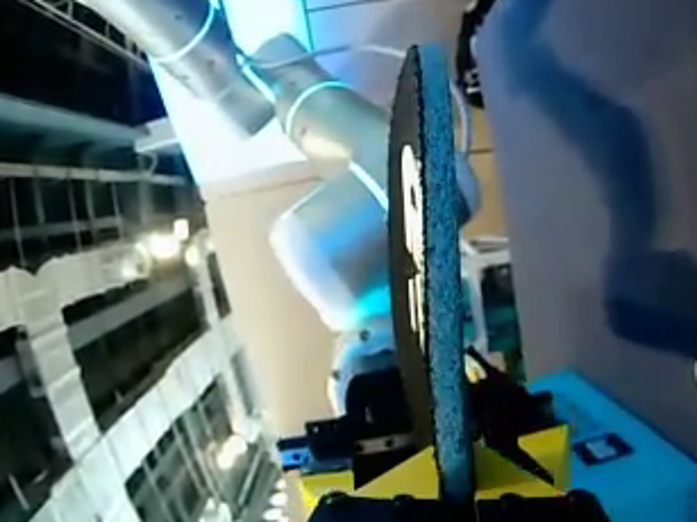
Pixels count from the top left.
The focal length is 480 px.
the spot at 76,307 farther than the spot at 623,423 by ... 434 centimeters
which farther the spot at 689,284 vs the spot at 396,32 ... the spot at 396,32
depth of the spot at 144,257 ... 619 centimeters
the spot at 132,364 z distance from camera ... 561 centimeters
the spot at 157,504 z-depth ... 519 centimeters
